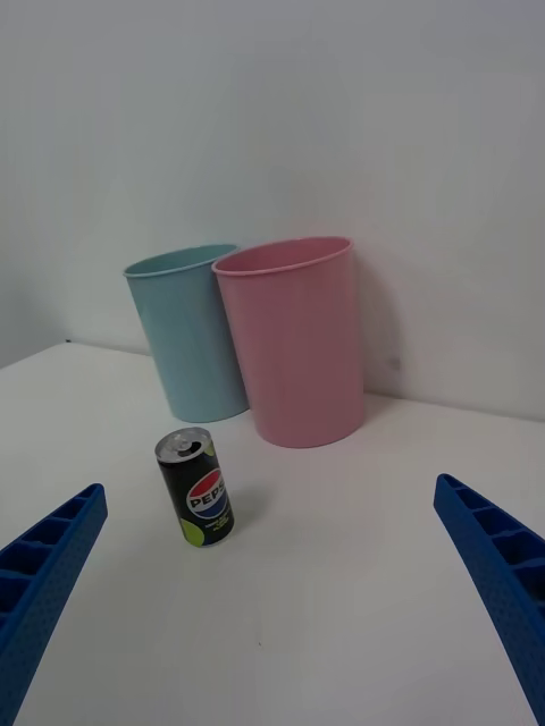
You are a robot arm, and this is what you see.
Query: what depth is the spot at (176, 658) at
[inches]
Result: 12.9 inches
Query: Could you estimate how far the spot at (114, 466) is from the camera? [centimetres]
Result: 57.7 centimetres
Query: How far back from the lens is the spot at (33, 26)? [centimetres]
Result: 71.9 centimetres
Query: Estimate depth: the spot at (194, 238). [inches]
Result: 27.7 inches
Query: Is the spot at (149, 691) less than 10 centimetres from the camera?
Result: no
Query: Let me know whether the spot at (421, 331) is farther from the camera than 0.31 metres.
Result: yes
